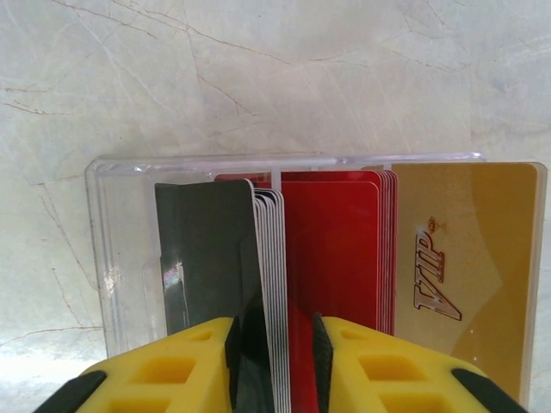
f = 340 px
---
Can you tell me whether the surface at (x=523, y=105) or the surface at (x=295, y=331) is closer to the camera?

the surface at (x=295, y=331)

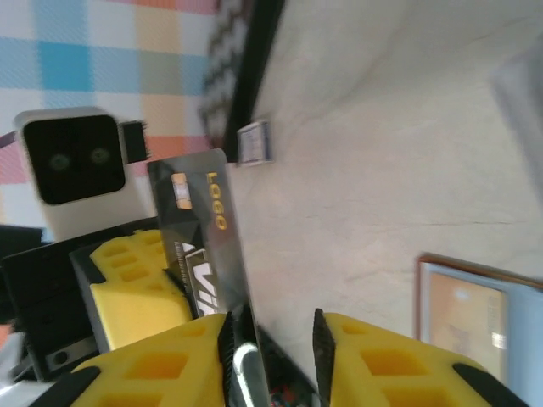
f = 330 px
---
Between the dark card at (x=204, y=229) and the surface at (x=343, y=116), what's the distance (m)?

0.284 m

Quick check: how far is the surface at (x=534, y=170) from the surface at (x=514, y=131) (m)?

0.027 m

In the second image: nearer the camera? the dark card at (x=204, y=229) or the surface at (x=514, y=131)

the dark card at (x=204, y=229)

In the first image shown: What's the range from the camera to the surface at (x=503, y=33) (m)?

0.192 m

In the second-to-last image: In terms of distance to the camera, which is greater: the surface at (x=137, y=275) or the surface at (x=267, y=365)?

the surface at (x=137, y=275)

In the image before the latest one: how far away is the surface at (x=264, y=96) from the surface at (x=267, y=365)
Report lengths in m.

0.102 m

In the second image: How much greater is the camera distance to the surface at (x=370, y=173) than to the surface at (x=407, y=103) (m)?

0.049 m

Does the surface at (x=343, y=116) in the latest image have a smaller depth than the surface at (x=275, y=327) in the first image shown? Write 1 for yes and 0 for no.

0

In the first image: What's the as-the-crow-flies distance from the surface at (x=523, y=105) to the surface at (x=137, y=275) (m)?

0.237 m

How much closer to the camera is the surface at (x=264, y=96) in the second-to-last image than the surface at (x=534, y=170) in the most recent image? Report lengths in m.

0.050 m

